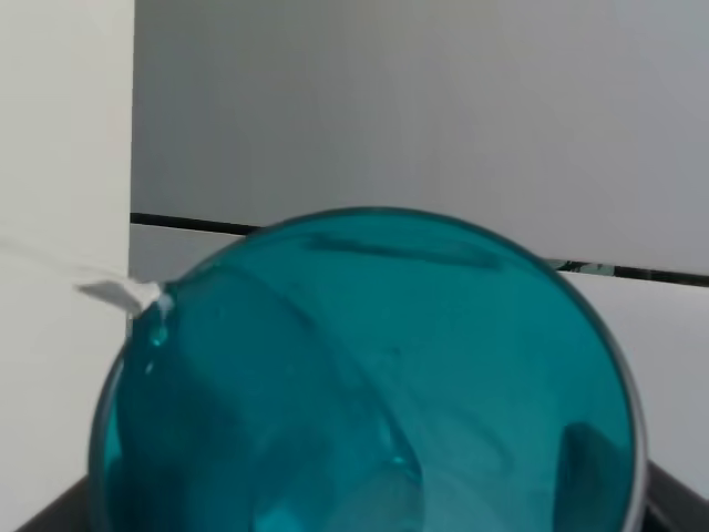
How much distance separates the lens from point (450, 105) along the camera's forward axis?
33.4cm

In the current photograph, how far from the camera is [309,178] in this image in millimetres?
371

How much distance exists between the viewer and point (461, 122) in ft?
1.090

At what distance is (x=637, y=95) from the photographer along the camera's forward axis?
0.296 metres

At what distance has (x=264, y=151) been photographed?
38.1cm

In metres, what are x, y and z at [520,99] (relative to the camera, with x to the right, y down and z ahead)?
(0.077, -0.079, 0.319)

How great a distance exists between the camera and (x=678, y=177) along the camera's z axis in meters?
0.290

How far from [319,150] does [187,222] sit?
9.9cm

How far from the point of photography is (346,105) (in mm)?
358

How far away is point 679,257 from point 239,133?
0.779 feet

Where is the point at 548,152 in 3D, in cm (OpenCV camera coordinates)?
(8.9, -5.3, 31.4)

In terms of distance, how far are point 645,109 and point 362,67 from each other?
0.139 meters

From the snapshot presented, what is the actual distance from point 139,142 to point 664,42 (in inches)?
11.63

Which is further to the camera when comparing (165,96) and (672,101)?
(165,96)

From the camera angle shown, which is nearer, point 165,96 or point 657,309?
point 657,309

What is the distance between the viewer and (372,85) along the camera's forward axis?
1.150 ft
